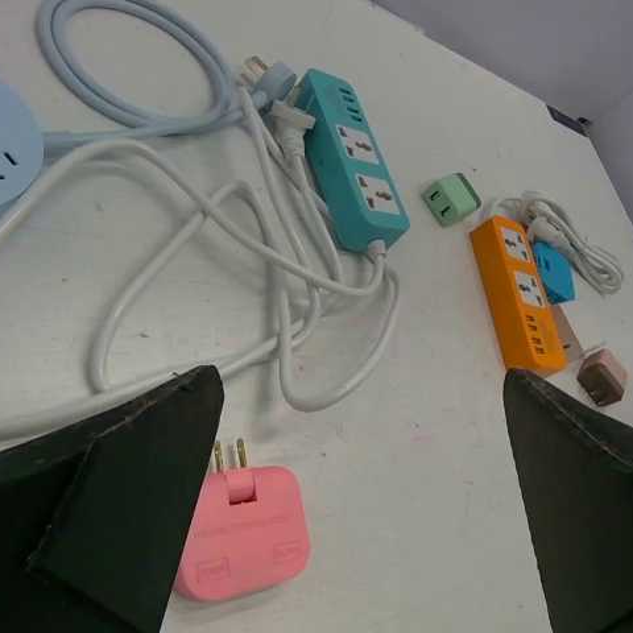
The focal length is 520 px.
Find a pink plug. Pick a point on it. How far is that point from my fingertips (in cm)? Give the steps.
Where the fingertips would meet: at (360, 379), depth ≈ 14.9 cm
Pink plug: at (247, 546), depth ≈ 24.3 cm
Ahead = object depth - fingertip depth = 24.3 - 14.9 = 9.4 cm
Right of the fingertips ≈ -5.7 cm
Down from the fingertips ≈ 9.0 cm
Total distance = √(ahead² + right² + down²) = √(9.4² + (-5.7)² + 9.0²) = 14.2 cm
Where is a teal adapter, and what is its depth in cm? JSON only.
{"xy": [343, 154], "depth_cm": 39.1}
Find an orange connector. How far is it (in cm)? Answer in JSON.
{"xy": [528, 336], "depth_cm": 44.4}
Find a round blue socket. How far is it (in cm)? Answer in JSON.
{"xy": [3, 131], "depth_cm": 24.8}
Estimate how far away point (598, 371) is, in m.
0.506
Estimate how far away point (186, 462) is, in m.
0.124
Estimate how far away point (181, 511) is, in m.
0.121
